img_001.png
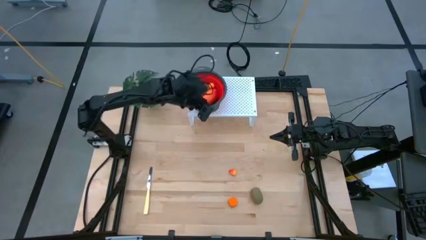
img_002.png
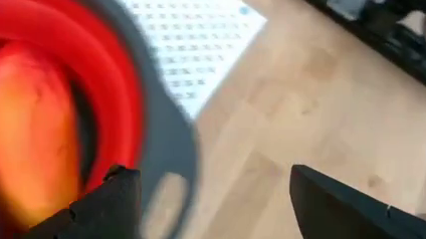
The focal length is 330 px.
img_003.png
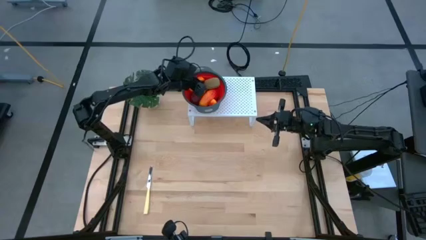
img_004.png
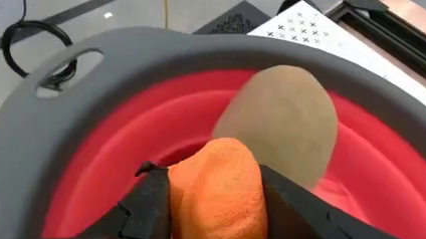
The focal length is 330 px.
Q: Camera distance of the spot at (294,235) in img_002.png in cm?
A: 39.6 cm
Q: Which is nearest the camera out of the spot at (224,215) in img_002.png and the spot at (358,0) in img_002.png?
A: the spot at (224,215) in img_002.png
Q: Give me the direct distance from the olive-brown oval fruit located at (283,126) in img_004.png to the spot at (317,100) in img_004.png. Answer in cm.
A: 2.6 cm
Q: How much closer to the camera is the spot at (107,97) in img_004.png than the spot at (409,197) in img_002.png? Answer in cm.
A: 33.7 cm
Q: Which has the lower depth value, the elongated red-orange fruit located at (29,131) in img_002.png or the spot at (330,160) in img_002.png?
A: the elongated red-orange fruit located at (29,131) in img_002.png
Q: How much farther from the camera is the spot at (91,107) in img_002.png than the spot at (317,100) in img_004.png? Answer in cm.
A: 6.7 cm
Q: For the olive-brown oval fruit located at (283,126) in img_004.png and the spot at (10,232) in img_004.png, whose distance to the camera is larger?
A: the olive-brown oval fruit located at (283,126) in img_004.png
